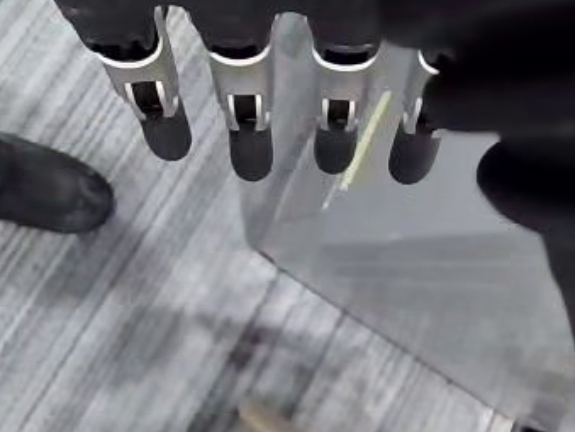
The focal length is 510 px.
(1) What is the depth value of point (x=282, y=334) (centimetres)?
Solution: It's roughly 57 cm from the lens.
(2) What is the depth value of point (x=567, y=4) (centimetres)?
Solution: It's roughly 5 cm from the lens.
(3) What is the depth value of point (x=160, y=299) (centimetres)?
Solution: It's roughly 52 cm from the lens.
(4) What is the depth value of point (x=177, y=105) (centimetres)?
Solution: It's roughly 15 cm from the lens.
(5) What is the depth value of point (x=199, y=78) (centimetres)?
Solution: It's roughly 56 cm from the lens.
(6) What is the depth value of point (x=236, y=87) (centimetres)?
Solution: It's roughly 15 cm from the lens.
